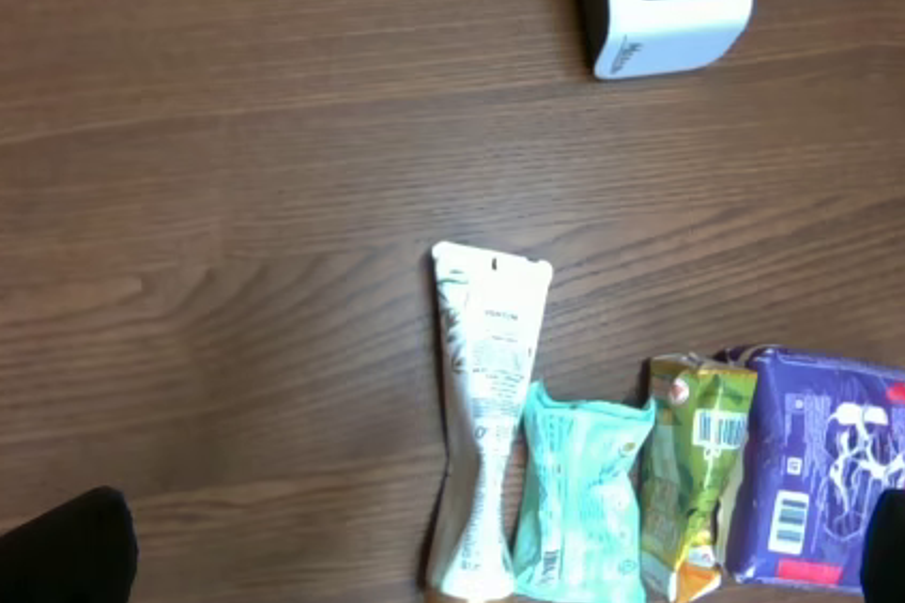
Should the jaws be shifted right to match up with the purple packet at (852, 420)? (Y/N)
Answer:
Y
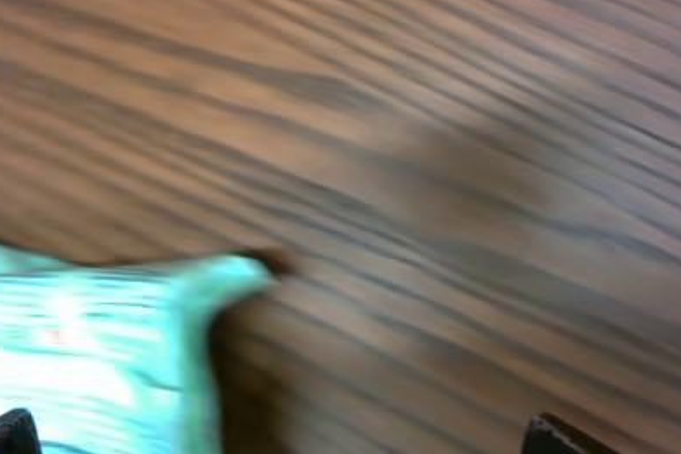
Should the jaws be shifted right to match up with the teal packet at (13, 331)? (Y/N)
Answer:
N
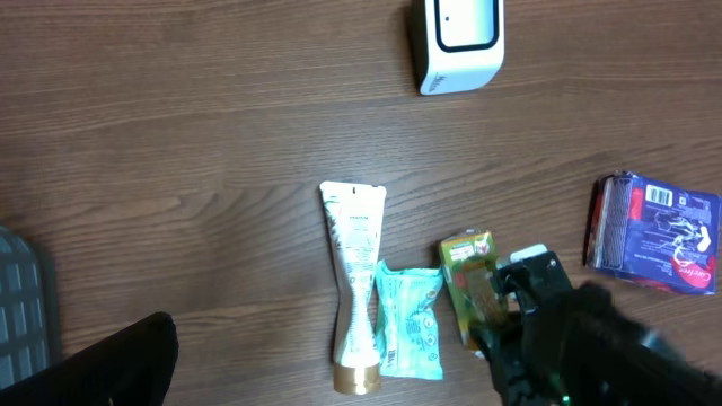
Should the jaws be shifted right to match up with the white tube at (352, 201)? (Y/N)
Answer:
N
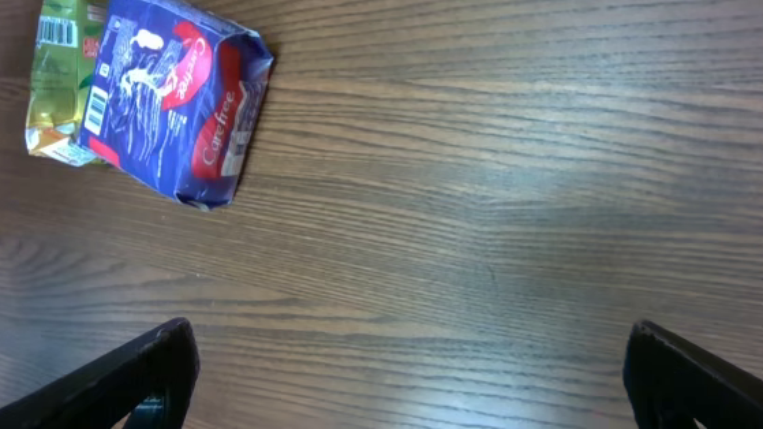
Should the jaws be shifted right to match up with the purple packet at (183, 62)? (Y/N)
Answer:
N
